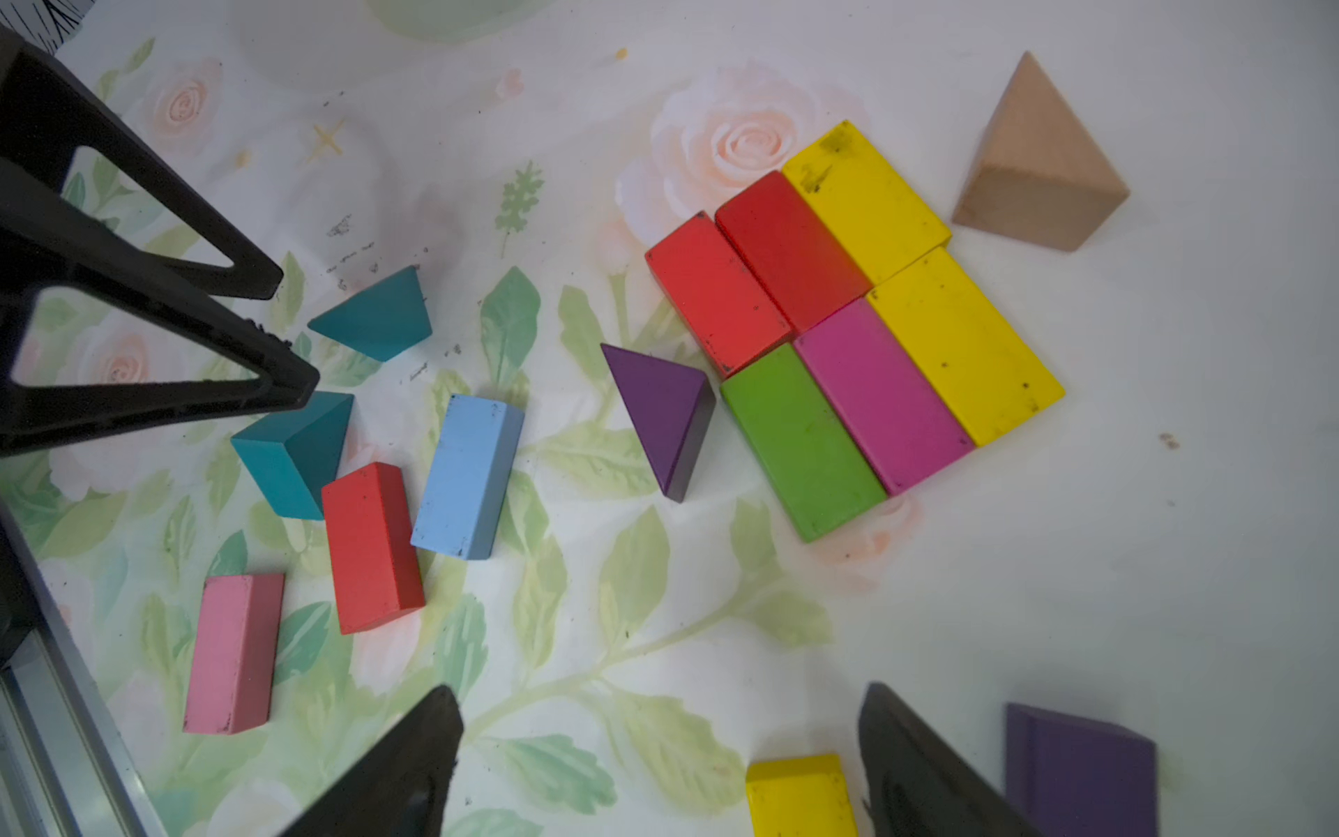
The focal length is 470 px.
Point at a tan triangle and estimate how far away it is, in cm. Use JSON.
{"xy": [1038, 166], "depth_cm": 14.5}
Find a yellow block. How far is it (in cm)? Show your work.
Pixel: (796, 794)
Endpoints: (749, 805), (848, 795)
Size in pixels = √((848 - 749)² + (805 - 795)²) = 100 px
Real size ≈ 3.0 cm
Distance from the camera = focal length × real size / size in pixels = 470 × 3.0 / 100 = 14.1 cm
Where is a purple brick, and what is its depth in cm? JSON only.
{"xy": [1079, 769], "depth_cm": 12.6}
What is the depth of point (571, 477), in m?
0.193
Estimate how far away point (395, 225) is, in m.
0.243
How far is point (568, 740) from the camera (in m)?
0.173
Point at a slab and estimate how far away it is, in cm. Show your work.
Pixel: (855, 325)
Endpoints: (842, 421), (919, 371)
Size in pixels = √((919 - 842)² + (421 - 371)²) = 92 px
Real size ≈ 2.9 cm
Distance from the camera = focal length × real size / size in pixels = 470 × 2.9 / 92 = 14.8 cm
